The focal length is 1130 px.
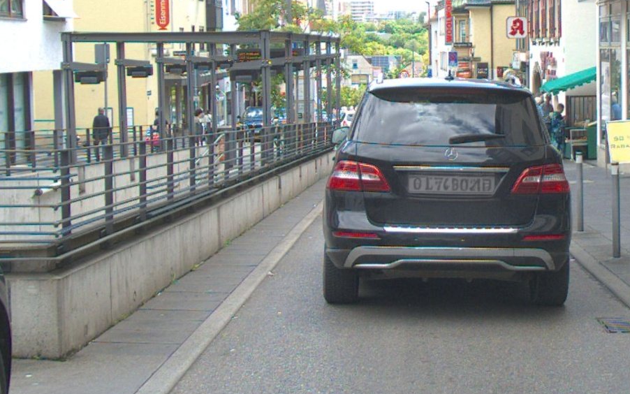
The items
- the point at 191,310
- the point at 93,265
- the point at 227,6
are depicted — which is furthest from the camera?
the point at 227,6

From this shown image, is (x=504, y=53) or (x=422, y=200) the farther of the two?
(x=504, y=53)

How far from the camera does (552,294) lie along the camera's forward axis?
8.51m

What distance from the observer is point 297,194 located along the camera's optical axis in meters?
19.2

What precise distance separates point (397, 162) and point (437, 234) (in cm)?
58

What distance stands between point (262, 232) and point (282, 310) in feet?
17.4

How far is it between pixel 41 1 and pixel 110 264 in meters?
30.1

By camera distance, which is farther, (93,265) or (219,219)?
(219,219)

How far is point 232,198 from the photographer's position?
13.0 meters

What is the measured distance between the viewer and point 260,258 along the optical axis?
1153 centimetres

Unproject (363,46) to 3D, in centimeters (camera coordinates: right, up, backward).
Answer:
(146, 439, -3441)

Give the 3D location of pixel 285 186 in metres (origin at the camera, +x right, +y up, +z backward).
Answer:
(-0.44, 0.16, -17.54)

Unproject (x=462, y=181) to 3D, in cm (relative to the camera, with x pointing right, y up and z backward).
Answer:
(105, 10, -799)

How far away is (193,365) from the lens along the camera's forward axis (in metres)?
6.83

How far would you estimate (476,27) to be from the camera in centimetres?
6845

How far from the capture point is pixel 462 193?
811 cm

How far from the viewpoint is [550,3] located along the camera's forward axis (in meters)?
37.1

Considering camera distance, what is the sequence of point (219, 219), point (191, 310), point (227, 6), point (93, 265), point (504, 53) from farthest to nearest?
point (227, 6), point (504, 53), point (219, 219), point (191, 310), point (93, 265)

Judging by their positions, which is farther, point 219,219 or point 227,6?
point 227,6

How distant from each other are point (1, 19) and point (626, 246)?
82.3 feet

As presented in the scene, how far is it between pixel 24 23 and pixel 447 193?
1138 inches

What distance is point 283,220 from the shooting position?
50.5 ft

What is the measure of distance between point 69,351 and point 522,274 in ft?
11.1
